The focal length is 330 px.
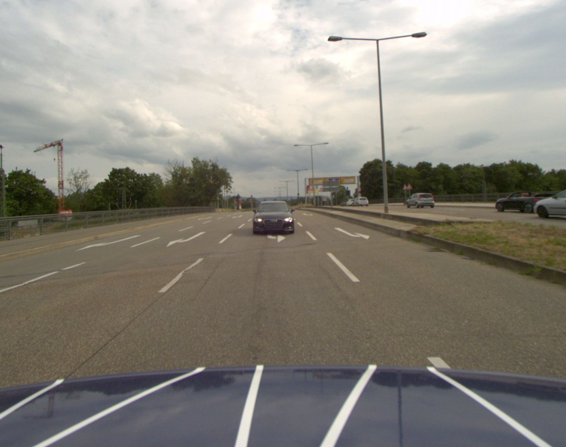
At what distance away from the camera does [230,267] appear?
834cm

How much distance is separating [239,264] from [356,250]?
4.22m

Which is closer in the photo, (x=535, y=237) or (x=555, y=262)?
(x=555, y=262)

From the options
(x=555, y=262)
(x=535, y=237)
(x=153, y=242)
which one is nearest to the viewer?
(x=555, y=262)

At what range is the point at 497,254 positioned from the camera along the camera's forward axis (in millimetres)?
8113

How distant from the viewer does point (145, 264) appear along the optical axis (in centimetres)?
894

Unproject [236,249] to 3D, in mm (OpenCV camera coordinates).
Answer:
(-1538, 846, 10865)

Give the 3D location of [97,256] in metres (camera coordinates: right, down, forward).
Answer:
(-6.15, 1.09, 10.70)

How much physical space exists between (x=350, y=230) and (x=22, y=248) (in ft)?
46.8

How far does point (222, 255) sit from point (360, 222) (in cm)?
1117

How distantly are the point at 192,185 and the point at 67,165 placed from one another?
31353 mm

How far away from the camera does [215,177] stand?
61.6 meters

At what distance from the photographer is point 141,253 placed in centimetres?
1098

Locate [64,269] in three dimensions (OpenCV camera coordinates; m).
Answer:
(-5.86, 1.24, 8.65)

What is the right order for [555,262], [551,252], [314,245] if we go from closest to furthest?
1. [555,262]
2. [551,252]
3. [314,245]

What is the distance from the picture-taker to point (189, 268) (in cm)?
818

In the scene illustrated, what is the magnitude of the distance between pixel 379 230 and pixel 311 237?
3252 mm

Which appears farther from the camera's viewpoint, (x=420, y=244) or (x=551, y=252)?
(x=420, y=244)

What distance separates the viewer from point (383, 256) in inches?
382

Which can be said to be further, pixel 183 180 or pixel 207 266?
pixel 183 180

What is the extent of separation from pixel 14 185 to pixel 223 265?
89.4m

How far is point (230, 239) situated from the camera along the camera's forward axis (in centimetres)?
1349

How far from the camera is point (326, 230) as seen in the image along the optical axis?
17134 millimetres
